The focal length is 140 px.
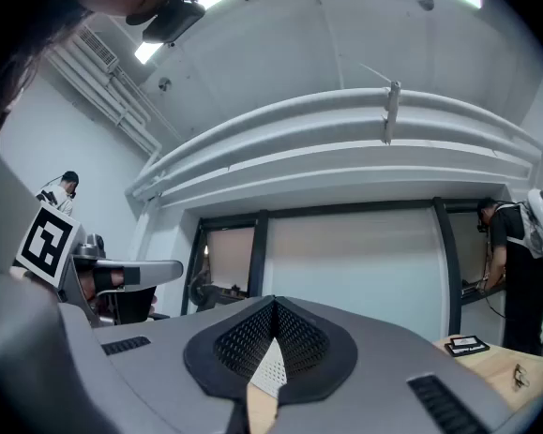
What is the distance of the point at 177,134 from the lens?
2185mm

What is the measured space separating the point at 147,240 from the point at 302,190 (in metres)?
2.108

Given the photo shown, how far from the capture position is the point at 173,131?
2086mm

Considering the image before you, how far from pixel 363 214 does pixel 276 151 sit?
913mm

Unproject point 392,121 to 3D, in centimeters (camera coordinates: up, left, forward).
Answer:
(60.5, -73.3, 62.3)

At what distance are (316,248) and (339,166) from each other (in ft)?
2.345

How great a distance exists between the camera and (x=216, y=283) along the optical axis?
160.6 cm

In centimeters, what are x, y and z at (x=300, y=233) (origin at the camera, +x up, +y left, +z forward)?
(-15.6, -26.9, 129.1)

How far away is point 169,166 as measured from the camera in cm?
119.1

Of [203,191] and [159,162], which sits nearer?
[159,162]

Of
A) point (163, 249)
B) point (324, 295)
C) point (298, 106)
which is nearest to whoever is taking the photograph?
point (298, 106)

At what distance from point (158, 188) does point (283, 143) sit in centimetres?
161.4

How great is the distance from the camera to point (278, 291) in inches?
44.83

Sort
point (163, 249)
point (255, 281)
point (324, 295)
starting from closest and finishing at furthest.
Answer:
point (324, 295) → point (255, 281) → point (163, 249)

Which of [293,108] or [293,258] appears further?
[293,258]

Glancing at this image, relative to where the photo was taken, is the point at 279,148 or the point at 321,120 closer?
the point at 321,120

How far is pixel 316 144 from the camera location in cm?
91.2

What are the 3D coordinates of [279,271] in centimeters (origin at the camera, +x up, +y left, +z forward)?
(-48.8, -6.6, 121.6)

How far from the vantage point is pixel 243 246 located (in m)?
1.585

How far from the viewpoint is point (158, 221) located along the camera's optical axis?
1.782 m

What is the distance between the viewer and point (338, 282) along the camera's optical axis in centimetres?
98.6

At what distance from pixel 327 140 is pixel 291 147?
0.844ft

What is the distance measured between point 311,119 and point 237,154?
0.596 metres
